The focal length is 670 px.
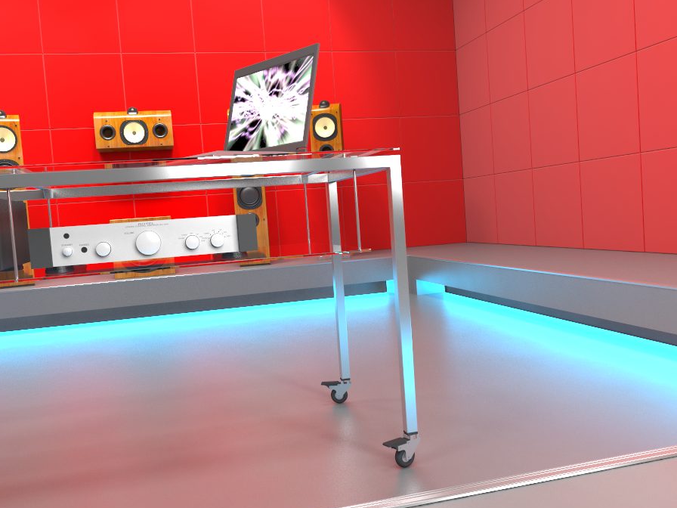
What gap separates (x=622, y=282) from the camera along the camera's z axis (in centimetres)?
237

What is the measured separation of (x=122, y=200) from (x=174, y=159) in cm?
352

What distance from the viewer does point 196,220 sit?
4.47ft

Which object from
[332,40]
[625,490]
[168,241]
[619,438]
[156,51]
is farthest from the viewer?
[332,40]

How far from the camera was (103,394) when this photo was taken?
2.28 m

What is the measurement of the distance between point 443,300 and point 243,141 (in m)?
2.41

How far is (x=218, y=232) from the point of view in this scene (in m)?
1.37

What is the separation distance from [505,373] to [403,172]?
3.13m

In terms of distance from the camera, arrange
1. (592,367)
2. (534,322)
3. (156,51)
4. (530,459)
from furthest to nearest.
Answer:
(156,51)
(534,322)
(592,367)
(530,459)

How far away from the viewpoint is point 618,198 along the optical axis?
355 centimetres

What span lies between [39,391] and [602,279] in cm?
208

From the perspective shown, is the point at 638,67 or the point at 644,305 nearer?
the point at 644,305

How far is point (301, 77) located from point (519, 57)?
3.10 meters

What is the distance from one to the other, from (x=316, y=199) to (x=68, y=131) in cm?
178

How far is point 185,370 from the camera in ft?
8.38

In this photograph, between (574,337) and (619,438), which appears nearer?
(619,438)

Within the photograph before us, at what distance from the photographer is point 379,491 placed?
4.41 feet

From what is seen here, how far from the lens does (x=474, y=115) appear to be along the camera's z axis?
5021mm

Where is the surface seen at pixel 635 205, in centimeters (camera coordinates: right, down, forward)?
(151, -24, 343)

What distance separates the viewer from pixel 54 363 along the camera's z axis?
2.87 metres

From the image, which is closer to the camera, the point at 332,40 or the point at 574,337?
the point at 574,337

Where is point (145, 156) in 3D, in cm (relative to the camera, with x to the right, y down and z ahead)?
(-134, -68, 465)

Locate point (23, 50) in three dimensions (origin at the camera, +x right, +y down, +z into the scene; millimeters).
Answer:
(-2085, -1349, 4416)
